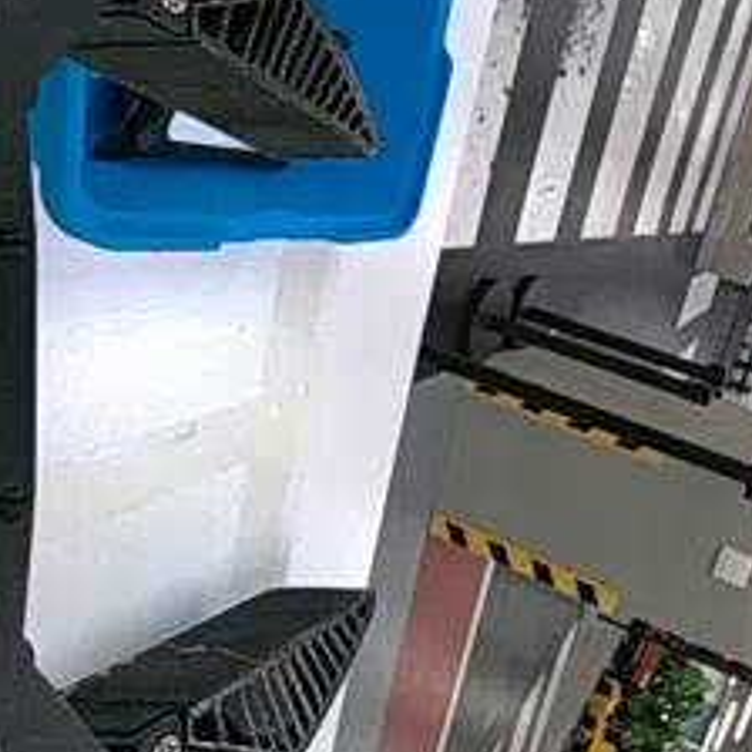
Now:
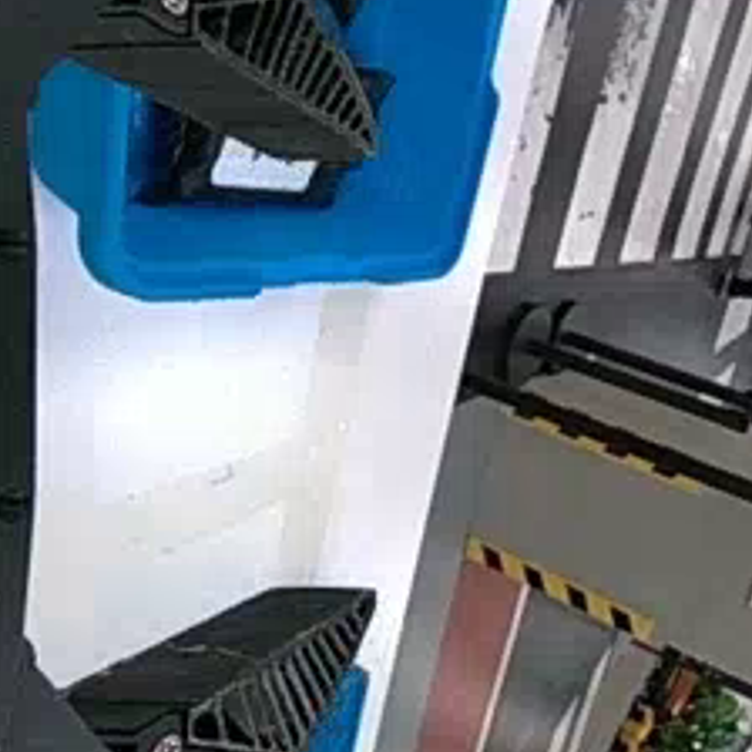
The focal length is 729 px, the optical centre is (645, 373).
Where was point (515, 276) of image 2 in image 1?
[475, 252]
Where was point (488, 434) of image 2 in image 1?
[450, 410]
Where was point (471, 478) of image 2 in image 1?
[434, 455]
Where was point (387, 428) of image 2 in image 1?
[348, 391]
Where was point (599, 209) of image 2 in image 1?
[559, 184]
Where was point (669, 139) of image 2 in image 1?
[630, 114]
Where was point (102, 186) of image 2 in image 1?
[62, 141]
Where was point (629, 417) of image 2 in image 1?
[592, 392]
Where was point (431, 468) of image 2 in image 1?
[392, 432]
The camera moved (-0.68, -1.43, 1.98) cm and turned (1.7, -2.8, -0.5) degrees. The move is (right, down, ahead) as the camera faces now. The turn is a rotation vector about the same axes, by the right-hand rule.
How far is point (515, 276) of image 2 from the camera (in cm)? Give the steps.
Match in image 1: (475, 252)
Lens distortion: small
Corrected for the turn = (475, 252) rotated by (-1.7, 2.8, 0.5) degrees = (514, 274)
Parallax in y = 274 - 276 = -2 px, too small to triangulate
Depth ~ 246.5 cm
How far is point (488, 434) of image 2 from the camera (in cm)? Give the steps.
Match in image 1: (450, 410)
Lens distortion: small
Corrected for the turn = (450, 410) rotated by (-1.7, 2.8, 0.5) degrees = (487, 430)
Parallax in y = 430 - 434 = -4 px, too small to triangulate
Depth ~ 265.8 cm
